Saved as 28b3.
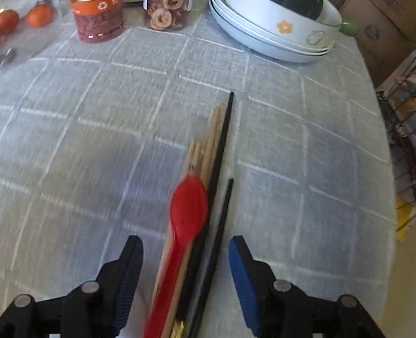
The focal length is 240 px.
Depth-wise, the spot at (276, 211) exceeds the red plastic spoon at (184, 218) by 0.031 metres.
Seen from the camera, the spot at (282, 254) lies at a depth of 0.169 metres.
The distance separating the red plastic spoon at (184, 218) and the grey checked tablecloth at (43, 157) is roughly 0.125 metres.
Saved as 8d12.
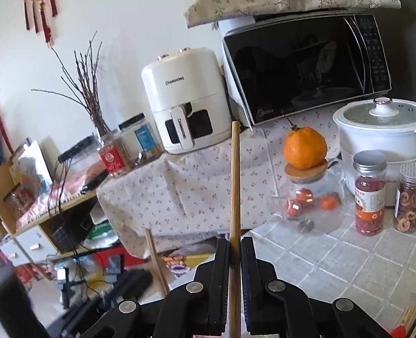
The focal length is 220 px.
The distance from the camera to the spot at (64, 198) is 0.768 metres.
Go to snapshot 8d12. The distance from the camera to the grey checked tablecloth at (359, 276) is 0.247 metres.
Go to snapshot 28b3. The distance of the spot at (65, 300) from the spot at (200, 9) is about 0.343 metres.
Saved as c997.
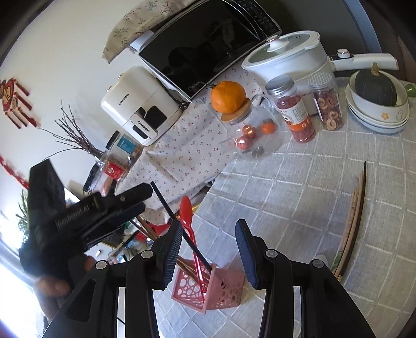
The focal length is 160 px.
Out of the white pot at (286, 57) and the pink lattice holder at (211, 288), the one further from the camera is the white pot.
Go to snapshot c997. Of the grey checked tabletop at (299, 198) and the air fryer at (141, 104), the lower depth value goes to the grey checked tabletop.
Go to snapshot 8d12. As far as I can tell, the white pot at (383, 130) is 0.267 metres from the camera.
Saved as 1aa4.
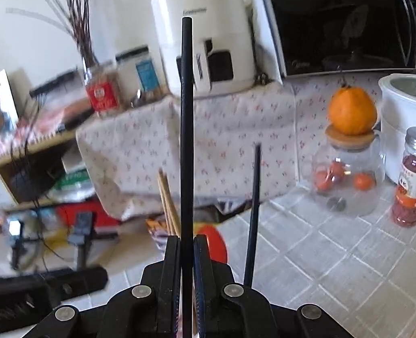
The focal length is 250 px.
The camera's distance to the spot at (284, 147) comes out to 0.605 metres.
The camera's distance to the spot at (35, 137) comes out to 0.690 metres.
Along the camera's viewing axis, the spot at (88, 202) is 0.795 metres out.
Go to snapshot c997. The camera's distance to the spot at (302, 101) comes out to 0.242 metres.
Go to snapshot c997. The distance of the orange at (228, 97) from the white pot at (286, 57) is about 0.151 metres.
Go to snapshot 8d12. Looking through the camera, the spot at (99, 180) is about 0.741 metres away.
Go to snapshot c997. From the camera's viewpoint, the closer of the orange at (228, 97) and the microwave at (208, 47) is the orange.
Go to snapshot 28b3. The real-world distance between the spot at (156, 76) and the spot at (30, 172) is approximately 0.143 metres.
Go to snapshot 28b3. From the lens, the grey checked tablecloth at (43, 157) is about 0.156 metres away.
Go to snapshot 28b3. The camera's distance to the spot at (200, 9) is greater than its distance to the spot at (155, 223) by 0.113 metres.
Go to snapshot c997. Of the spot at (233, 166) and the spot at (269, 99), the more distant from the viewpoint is the spot at (233, 166).
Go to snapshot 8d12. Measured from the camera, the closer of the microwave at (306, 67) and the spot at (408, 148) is the spot at (408, 148).
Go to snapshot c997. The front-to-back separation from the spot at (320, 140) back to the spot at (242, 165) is 0.136 metres.
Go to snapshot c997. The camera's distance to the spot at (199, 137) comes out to 0.601 metres.
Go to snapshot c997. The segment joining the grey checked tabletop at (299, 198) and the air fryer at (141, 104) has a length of 0.557 metres.
